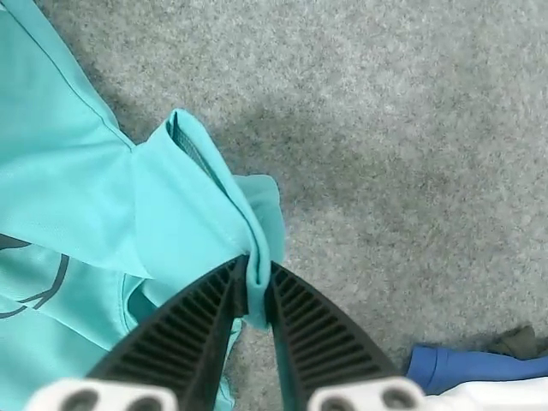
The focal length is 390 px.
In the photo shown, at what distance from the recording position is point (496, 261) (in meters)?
0.295

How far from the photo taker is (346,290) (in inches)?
10.96

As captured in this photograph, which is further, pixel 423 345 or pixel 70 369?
pixel 423 345

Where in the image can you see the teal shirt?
(69,197)

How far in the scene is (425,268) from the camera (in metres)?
0.286

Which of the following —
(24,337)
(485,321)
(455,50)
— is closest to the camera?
(24,337)

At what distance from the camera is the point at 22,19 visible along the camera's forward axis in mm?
214

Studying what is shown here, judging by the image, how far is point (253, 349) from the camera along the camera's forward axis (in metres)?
0.275

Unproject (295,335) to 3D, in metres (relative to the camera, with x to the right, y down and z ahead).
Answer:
(0.003, 0.033, 0.097)

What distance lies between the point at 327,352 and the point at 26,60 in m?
0.225

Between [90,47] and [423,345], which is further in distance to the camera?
[423,345]

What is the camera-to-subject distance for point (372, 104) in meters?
0.264

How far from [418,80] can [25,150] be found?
0.246 metres

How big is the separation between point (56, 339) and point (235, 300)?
17.2 cm

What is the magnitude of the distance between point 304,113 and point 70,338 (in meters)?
0.202

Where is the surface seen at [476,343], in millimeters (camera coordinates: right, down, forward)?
(151, 107, 301)

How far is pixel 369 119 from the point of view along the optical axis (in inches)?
10.41

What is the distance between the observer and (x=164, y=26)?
237mm
